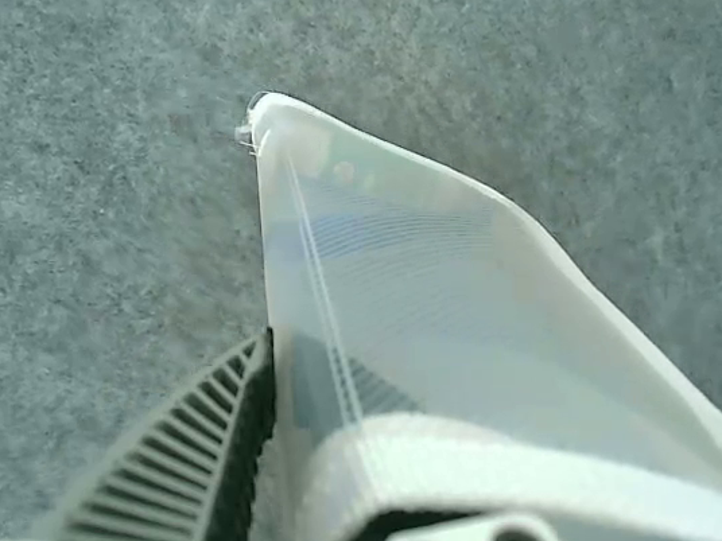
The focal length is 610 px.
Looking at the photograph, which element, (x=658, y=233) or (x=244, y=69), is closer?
(x=244, y=69)

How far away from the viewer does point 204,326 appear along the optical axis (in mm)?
255

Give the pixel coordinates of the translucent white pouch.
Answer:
[450, 295]

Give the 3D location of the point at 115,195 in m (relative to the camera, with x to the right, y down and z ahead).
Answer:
(-0.098, -0.030, 0.241)

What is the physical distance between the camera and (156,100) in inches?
9.58

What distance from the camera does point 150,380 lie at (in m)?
0.250

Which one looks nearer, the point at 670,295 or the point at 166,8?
the point at 166,8

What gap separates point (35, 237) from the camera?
0.768 ft

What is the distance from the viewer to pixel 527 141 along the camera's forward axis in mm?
287

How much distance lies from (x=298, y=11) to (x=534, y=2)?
0.108 metres

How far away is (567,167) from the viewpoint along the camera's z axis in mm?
293

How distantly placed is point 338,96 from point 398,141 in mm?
33

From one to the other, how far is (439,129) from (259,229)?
0.093m

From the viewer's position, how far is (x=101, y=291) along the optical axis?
24.2cm

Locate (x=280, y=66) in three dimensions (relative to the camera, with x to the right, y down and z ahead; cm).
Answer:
(-3.4, -8.5, 25.5)

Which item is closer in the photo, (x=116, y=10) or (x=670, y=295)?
(x=116, y=10)

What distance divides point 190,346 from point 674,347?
9.38 inches

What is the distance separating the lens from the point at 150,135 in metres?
0.244
